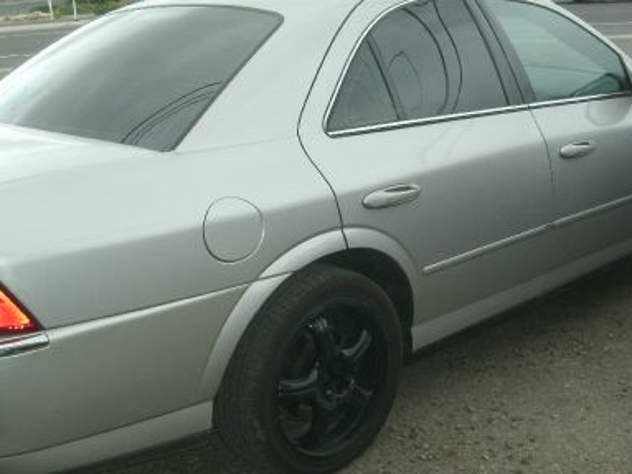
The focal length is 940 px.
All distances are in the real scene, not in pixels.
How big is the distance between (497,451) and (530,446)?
121 millimetres

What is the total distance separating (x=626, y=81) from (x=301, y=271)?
2.19m

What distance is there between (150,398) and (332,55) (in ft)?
4.07

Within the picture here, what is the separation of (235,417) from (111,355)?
19.4 inches

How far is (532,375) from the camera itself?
148 inches

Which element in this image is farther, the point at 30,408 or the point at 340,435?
the point at 340,435

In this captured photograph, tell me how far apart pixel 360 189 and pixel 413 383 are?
1.16 m

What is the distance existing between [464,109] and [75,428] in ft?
5.96

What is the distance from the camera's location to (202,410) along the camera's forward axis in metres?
2.60

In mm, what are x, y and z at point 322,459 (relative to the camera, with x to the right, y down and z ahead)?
(21, 708, 2954)

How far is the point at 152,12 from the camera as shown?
3457 millimetres

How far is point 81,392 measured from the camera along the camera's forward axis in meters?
2.31

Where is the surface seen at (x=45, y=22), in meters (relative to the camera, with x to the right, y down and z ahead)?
(-9.21, -7.29, 31.91)

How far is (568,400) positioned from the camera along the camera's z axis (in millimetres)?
3542

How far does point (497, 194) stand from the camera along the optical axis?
3.40 metres

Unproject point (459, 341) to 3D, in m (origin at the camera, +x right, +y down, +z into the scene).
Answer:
(0.54, 0.39, 3.54)

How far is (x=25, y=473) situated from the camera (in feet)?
7.62

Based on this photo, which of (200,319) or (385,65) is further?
(385,65)

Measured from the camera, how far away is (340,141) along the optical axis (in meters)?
2.92

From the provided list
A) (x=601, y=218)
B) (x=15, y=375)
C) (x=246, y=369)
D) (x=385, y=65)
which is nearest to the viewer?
(x=15, y=375)

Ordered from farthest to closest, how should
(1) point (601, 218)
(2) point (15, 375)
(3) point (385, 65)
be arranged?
(1) point (601, 218), (3) point (385, 65), (2) point (15, 375)

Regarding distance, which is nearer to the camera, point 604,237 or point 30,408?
point 30,408

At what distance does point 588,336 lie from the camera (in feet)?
13.6
